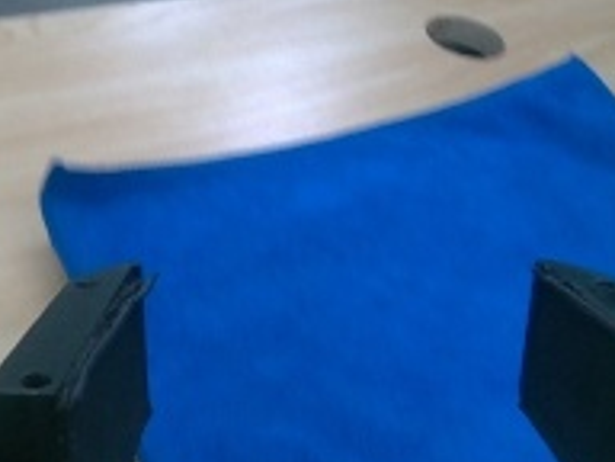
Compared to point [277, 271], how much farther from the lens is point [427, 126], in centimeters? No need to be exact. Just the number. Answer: 9
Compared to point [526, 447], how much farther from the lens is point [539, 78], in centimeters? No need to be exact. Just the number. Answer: 15
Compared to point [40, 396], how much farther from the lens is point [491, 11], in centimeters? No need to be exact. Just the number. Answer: 40
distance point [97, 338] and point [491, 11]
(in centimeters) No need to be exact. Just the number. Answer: 44
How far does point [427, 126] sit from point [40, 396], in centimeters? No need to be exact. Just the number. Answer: 31
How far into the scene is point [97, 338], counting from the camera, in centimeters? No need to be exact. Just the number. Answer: 8
